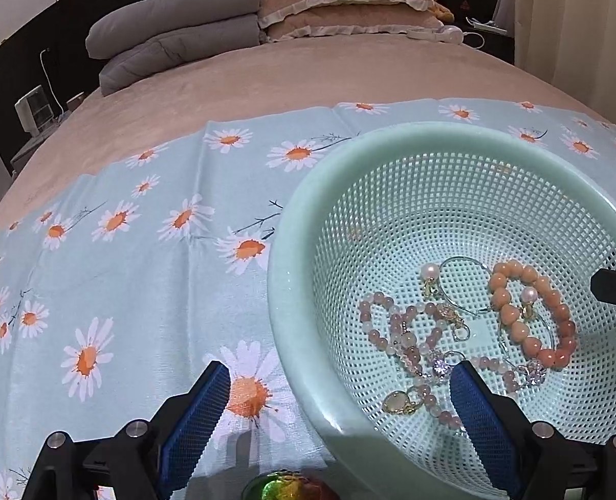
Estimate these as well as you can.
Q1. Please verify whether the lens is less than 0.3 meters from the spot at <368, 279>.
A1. Yep

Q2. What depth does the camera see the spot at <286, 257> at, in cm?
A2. 10.3 centimeters

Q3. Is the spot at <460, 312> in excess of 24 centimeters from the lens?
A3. Nope

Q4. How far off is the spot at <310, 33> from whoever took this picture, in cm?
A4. 94.6 centimeters

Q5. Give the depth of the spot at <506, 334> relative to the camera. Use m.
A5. 0.154 meters

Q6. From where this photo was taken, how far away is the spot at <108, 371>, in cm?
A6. 16.3 centimeters

